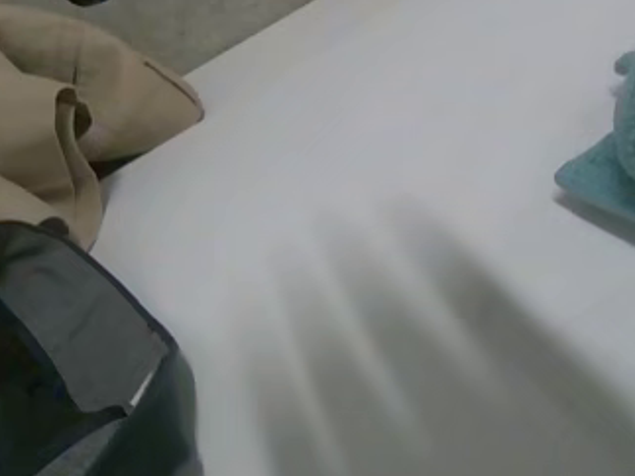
Compared with pixel (x=543, y=54), is pixel (x=215, y=77) closer to the camera? (Y/N)
N
Where along the depth axis is pixel (x=238, y=203), counting from the camera?
0.406 meters
Give me the range from the camera to pixel (x=128, y=22).
0.682 meters
From this vantage point, how far off is pixel (x=419, y=81)?
0.416 meters
